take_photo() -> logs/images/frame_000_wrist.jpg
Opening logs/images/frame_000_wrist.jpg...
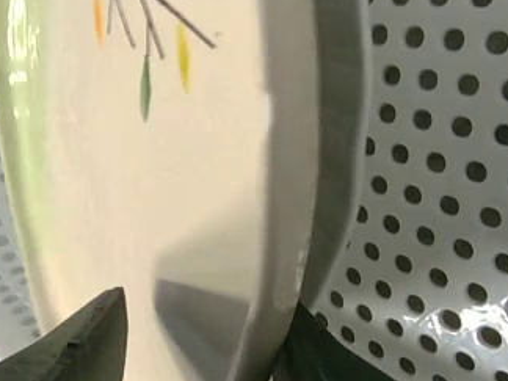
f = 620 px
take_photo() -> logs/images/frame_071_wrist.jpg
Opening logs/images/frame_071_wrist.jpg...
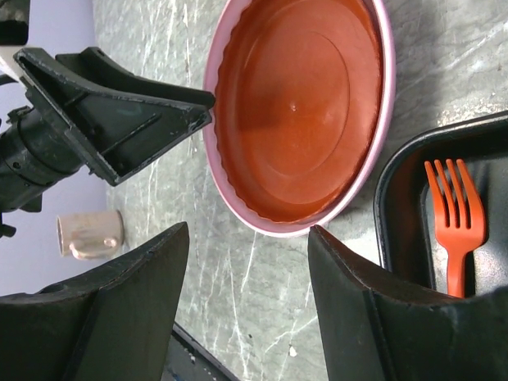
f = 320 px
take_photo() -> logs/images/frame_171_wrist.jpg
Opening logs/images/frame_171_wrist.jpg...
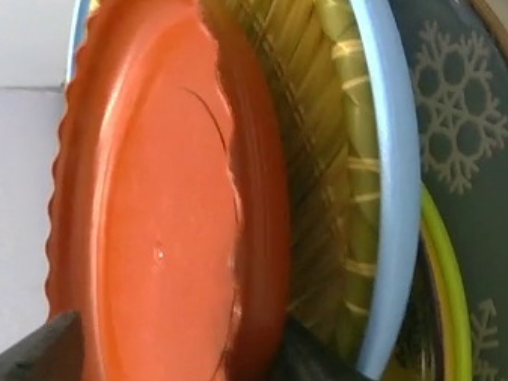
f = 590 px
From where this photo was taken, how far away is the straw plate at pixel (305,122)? 13.0 centimetres
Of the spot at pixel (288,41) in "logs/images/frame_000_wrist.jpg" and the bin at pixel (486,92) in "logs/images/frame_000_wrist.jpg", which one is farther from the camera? The bin at pixel (486,92) in "logs/images/frame_000_wrist.jpg"
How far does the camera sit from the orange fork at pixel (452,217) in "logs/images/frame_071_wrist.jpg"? 15.7 centimetres
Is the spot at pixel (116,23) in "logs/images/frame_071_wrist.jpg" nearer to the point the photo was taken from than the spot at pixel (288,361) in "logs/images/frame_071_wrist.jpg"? No
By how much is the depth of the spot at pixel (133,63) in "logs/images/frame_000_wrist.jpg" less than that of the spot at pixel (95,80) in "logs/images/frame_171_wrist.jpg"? 4.7 centimetres
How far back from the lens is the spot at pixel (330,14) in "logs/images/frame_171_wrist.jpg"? 12.1 centimetres
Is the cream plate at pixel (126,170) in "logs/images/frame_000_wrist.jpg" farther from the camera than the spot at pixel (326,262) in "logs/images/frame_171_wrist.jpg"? Yes
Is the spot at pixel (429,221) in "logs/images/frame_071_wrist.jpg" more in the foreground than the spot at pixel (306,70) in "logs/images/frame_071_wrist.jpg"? Yes
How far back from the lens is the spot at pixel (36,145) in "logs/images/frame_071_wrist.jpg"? 24.5 centimetres
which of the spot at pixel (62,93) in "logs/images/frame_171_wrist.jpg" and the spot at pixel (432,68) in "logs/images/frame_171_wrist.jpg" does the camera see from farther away The spot at pixel (62,93) in "logs/images/frame_171_wrist.jpg"
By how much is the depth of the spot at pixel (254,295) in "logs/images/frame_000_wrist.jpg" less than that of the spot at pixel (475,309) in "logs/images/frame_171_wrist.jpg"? 3.4 centimetres
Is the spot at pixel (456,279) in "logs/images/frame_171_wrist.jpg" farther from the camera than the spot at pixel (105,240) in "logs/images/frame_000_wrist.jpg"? No
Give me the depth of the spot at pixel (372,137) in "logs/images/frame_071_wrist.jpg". 18.2 centimetres
